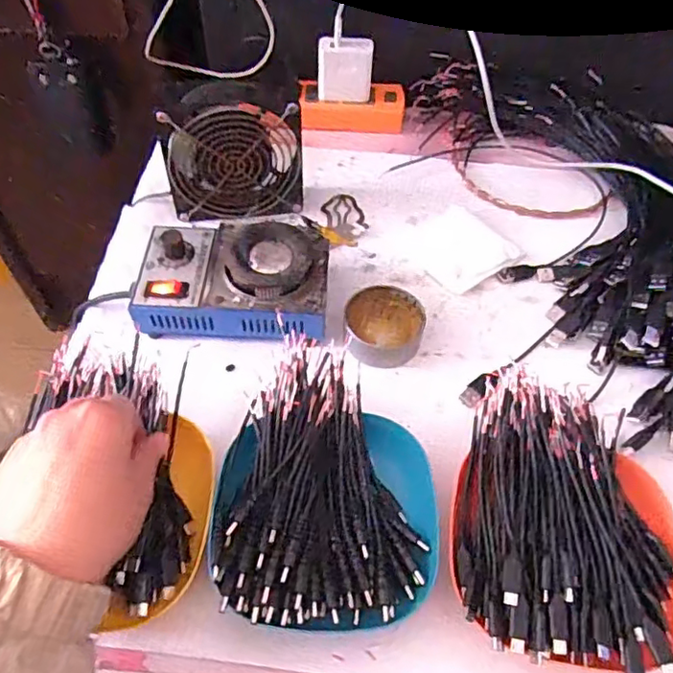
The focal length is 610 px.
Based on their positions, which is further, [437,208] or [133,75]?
[133,75]

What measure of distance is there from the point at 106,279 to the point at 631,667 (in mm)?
470

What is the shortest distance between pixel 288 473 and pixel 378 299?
184mm

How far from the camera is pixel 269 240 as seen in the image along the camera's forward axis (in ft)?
1.577

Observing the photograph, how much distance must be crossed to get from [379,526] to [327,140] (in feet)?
1.383

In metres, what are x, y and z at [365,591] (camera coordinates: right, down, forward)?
(0.017, 0.149, 0.352)

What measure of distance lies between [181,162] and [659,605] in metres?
0.471

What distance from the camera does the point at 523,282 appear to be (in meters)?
0.531

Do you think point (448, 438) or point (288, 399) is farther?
point (448, 438)

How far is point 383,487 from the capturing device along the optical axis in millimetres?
398

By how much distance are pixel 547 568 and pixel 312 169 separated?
0.433 meters

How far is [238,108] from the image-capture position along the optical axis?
0.517m

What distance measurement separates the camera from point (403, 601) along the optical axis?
1.172 ft

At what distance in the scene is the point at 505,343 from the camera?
0.496 metres

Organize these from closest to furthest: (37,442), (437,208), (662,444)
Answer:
(37,442)
(662,444)
(437,208)

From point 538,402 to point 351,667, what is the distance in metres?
0.202

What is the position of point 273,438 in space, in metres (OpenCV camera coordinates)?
(-0.040, 0.066, 0.390)

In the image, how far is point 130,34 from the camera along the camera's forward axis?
2.138ft

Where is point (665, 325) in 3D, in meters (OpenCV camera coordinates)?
(0.252, -0.008, 0.463)

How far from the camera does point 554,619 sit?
0.333m

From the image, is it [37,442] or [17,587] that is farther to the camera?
[37,442]

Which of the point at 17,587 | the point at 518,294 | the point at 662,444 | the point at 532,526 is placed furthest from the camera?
the point at 518,294

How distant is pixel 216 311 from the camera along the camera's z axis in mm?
465
